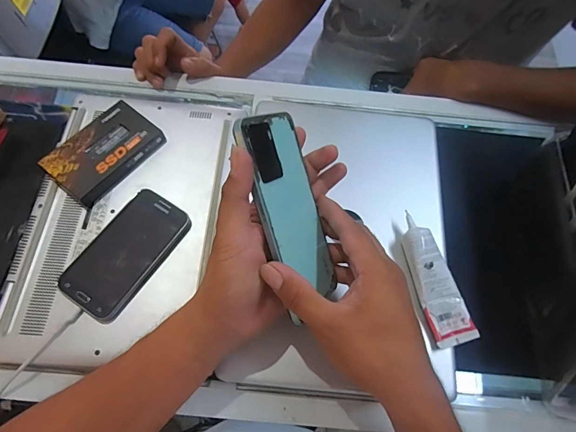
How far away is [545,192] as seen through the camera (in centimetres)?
38.0

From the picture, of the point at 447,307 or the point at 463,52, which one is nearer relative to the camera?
the point at 447,307

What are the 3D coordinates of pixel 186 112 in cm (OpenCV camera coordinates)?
(-12.6, -12.8, 45.5)

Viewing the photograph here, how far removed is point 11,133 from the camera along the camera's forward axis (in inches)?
17.61

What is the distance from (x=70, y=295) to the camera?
350 millimetres

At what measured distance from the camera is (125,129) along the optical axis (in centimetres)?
41.6

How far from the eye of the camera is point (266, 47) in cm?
61.3

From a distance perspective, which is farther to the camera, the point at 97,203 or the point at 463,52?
the point at 463,52

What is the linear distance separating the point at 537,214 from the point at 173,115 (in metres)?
0.424

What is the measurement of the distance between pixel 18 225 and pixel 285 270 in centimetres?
32.0

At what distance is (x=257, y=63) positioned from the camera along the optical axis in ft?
2.020

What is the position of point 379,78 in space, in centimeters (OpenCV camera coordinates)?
(14.5, -21.7, 58.1)

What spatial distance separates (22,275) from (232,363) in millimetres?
224

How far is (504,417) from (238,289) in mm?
297

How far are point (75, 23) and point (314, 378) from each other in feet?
4.614

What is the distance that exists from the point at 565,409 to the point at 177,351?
356 millimetres

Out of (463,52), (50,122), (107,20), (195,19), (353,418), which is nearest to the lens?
(353,418)

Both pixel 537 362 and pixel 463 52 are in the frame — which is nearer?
pixel 537 362

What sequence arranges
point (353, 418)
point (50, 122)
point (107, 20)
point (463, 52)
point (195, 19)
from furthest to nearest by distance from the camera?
point (195, 19) > point (107, 20) > point (463, 52) > point (50, 122) > point (353, 418)

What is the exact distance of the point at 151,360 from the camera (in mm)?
281

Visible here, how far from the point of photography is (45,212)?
39.1 cm

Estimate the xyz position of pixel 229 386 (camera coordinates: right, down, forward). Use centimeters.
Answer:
(-5.6, 16.3, 35.3)

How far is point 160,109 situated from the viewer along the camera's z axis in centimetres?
44.8
